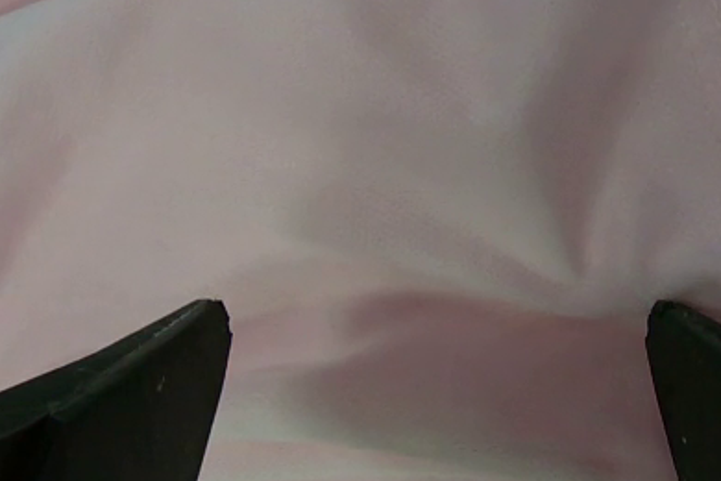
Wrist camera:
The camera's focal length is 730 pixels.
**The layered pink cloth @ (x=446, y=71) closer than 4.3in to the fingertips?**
Yes.

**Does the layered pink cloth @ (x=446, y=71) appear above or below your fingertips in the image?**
Above.

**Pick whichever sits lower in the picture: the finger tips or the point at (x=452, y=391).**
The point at (x=452, y=391).

